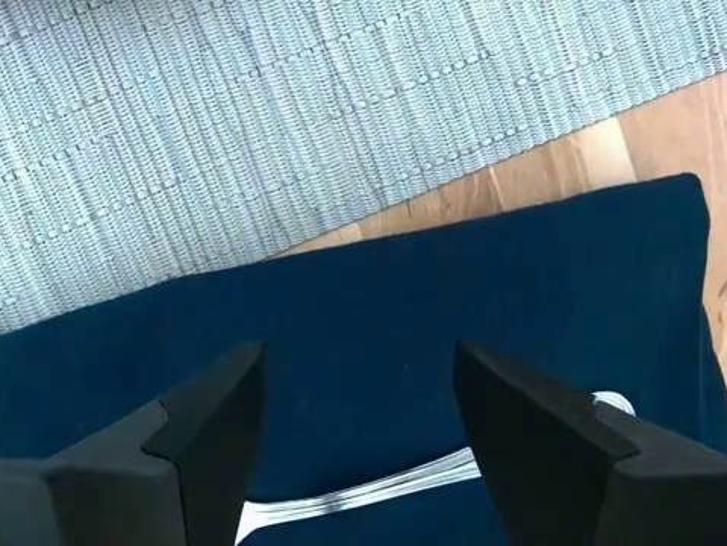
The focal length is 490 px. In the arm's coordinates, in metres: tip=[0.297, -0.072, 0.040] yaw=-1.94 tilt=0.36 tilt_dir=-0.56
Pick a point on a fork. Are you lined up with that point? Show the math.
Fork: at (439, 478)
Where the gripper would land: (347, 342)
Error right in the image ≈ 0.030 m
Error up in the image ≈ -0.043 m
Image right, in the arm's axes = (cos(yaw), sin(yaw)) = (cos(-1.94), sin(-1.94)) = (-0.361, -0.933)
Image up, in the arm's axes = (-sin(yaw), cos(yaw)) = (0.933, -0.361)
Move = error right × image right + error up × image up = 0.030 × (-0.361, -0.933) + (-0.043) × (0.933, -0.361) = (-0.051, -0.012) m
Target = tip + move = (0.297, -0.072) + (-0.051, -0.012) = (0.246, -0.084) m
Length of the move = √((-0.051)² + (-0.012)²) = 0.052 m
Lined up (within 0.02 m)? 0.052 ≥ 0.02, so no
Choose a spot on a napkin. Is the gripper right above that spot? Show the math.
Napkin: at (439, 317)
Where the gripper would land: (347, 342)
Error right in the image ≈ 0.028 m
Error up in the image ≈ 0.007 m
Image right, in the arm's axes = (cos(yaw), sin(yaw)) = (cos(-1.94), sin(-1.94)) = (-0.361, -0.933)
Image up, in the arm's axes = (-sin(yaw), cos(yaw)) = (0.933, -0.361)
Move = error right × image right + error up × image up = 0.028 × (-0.361, -0.933) + 0.007 × (0.933, -0.361) = (-0.004, -0.029) m
Target = tip + move = (0.297, -0.072) + (-0.004, -0.029) = (0.293, -0.101) m
Length of the move = √((-0.004)² + (-0.029)²) = 0.029 m
Lined up (within 0.02 m)? 0.029 ≥ 0.02, so no
